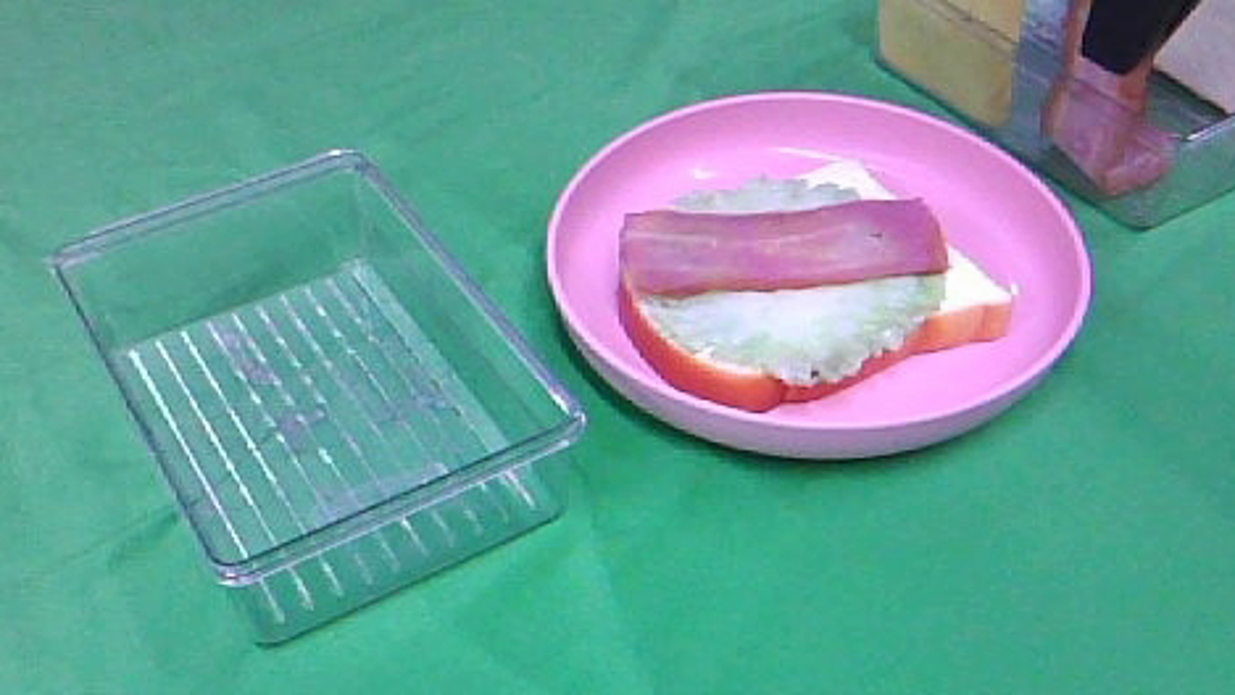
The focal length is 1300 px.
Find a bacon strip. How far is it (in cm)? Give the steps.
Pixel: (675, 254)
Endpoints: (619, 256), (943, 239)
Size in the image = sqrt((943 - 619)^2 + (256 - 239)^2) = 324 px
Actual size: about 12.7 cm
Distance = focal length * actual size / size in the image = 1300 * 12.7 / 324 = 51.0 cm
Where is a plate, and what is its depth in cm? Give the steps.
Pixel: (1004, 219)
Endpoints: (549, 275), (1091, 275)
Size in the image = 1091 - 549 = 542 px
Actual size: about 20.8 cm
Distance = focal length * actual size / size in the image = 1300 * 20.8 / 542 = 49.9 cm
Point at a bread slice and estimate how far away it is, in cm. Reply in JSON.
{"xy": [975, 311], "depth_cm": 50.5}
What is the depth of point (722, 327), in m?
0.497
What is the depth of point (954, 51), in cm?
60.8
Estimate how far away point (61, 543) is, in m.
0.470
